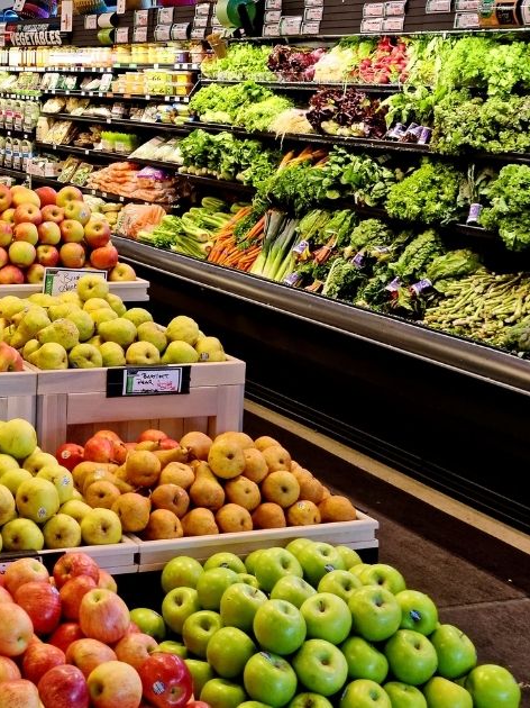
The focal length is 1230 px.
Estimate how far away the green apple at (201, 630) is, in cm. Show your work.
Opposite edges: (214, 611), (189, 653)
Physical size ~ 9.3 cm
Apparent size = sqrt((214 - 189)**2 + (653 - 611)**2) = 49 px
Depth = focal length * physical size / apparent size = 1230 * 9.3 / 49 = 233.4 cm
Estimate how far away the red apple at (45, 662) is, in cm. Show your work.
Opposite edges: (22, 673), (59, 648)
Physical size ~ 7.8 cm
Apparent size = sqrt((59 - 22)**2 + (673 - 648)**2) = 45 px
Depth = focal length * physical size / apparent size = 1230 * 7.8 / 45 = 213.2 cm
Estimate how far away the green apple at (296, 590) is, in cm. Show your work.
Opposite edges: (277, 580), (315, 594)
Physical size ~ 7.8 cm
Apparent size = sqrt((315 - 277)**2 + (594 - 580)**2) = 40 px
Depth = focal length * physical size / apparent size = 1230 * 7.8 / 40 = 239.8 cm
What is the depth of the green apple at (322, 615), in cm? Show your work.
Opposite edges: (300, 612), (351, 612)
Physical size ~ 9.4 cm
Apparent size = 351 - 300 = 51 px
Depth = focal length * physical size / apparent size = 1230 * 9.4 / 51 = 226.7 cm
